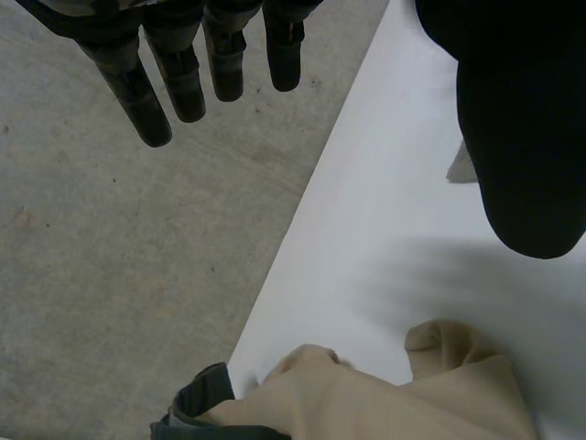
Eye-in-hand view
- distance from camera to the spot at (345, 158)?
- 58.8 centimeters
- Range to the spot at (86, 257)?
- 59.6 centimeters
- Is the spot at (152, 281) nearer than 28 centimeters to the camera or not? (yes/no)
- no
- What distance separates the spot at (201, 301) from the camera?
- 65.7 centimeters
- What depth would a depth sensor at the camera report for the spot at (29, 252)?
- 56.9 centimeters
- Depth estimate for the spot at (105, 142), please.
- 60.4 centimeters
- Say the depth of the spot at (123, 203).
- 61.3 centimeters
